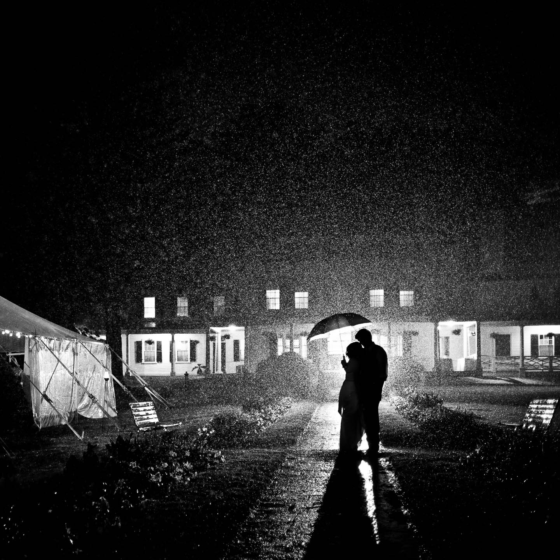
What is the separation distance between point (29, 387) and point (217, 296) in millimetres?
24309

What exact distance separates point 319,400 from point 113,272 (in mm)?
9993

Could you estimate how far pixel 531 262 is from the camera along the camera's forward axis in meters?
34.7

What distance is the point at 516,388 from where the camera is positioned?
2150 centimetres

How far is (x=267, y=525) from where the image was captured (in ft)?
15.9

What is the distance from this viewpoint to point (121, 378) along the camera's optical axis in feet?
69.8

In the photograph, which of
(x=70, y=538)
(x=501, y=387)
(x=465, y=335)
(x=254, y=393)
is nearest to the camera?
(x=70, y=538)

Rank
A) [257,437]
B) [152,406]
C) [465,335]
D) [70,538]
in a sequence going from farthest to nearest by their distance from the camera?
[465,335] > [152,406] > [257,437] > [70,538]

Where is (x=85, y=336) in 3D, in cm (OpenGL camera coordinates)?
(-512, -150, -1484)

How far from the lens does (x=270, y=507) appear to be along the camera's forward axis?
17.9ft

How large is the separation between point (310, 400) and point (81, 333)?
7253 mm

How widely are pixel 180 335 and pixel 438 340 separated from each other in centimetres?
1623

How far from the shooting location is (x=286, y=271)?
35.2 meters

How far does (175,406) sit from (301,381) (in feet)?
20.1

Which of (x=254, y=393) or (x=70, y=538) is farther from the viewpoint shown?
(x=254, y=393)

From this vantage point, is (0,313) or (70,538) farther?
(0,313)

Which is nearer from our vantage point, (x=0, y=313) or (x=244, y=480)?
(x=244, y=480)

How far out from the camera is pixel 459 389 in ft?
70.0

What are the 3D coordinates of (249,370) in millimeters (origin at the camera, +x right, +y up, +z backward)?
(-1745, -5212, -32625)

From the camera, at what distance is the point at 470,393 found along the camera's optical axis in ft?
64.0

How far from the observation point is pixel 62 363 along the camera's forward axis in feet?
38.1

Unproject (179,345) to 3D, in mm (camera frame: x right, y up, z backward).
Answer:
(-6509, -4234, -36625)

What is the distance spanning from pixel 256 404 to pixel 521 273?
26.5 m
